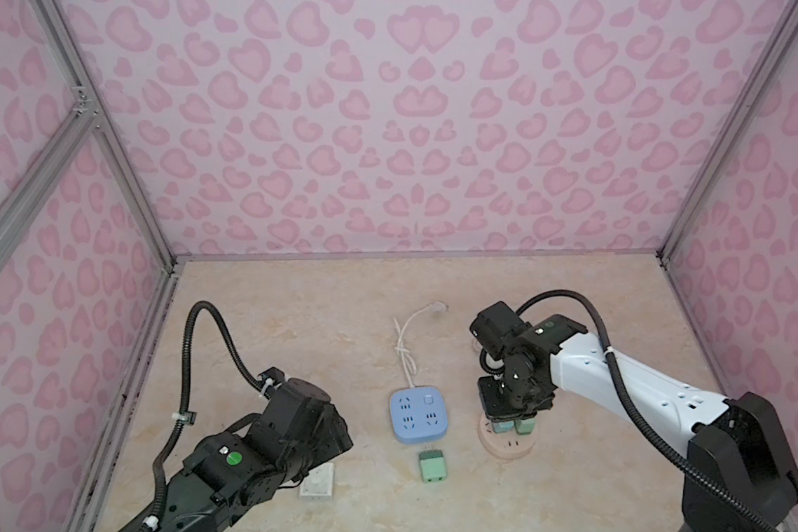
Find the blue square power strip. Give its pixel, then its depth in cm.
(418, 413), 94.0 cm
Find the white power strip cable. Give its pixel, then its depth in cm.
(439, 307), 111.3 cm
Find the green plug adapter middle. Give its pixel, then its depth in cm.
(433, 469), 88.9 cm
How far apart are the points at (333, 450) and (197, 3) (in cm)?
73.8
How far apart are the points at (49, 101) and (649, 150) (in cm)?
110.5
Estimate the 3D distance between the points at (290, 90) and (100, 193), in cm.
42.0
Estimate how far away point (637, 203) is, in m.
1.162
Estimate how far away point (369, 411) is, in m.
0.976
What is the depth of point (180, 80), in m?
0.944
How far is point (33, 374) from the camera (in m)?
0.833
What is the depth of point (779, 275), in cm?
92.8
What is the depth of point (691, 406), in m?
0.499
